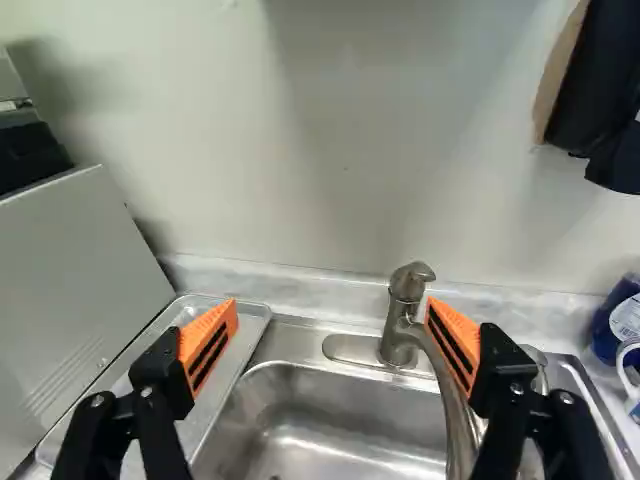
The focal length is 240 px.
- i need the depth for the spot at pixel (136, 329)
- 450 mm
- Along the viewing direction, how far away is the spot at pixel (347, 120)?
- 324 mm
- The spot at pixel (509, 306) is how far from the camera?
- 413 mm
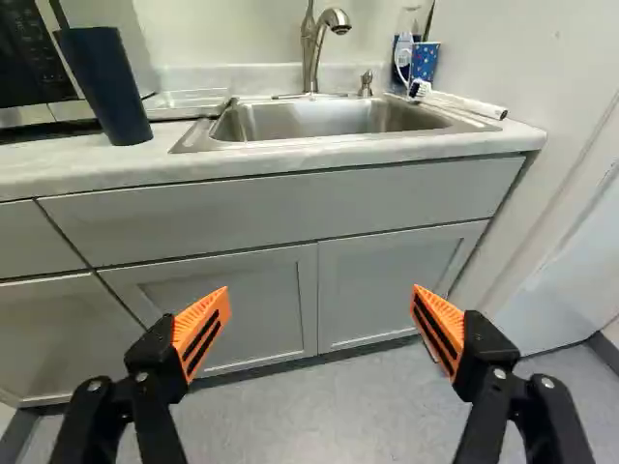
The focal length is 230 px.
- i need the depth for the spot at pixel (211, 55)
- 744 mm
- Along the viewing direction, how far away is the spot at pixel (456, 275)?
- 720 mm
- The spot at pixel (160, 172) is how far from the camera?
- 361 mm
